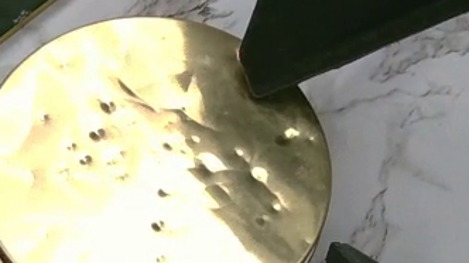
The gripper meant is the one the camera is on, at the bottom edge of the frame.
Operator: What's the distance from the claw tips to the round gold lid, in cm?
Robot: 3.2
